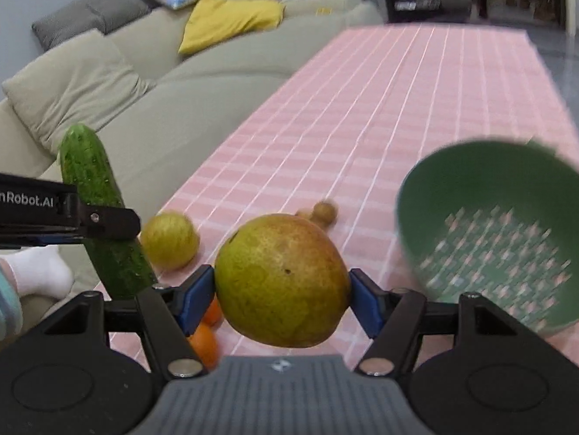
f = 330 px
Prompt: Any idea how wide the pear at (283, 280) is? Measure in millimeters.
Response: 51 millimeters

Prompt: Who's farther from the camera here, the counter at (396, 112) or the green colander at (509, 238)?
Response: The counter

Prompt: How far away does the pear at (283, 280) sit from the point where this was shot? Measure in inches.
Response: 4.4 inches

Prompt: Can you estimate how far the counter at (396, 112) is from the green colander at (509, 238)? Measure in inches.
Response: 11.8 inches

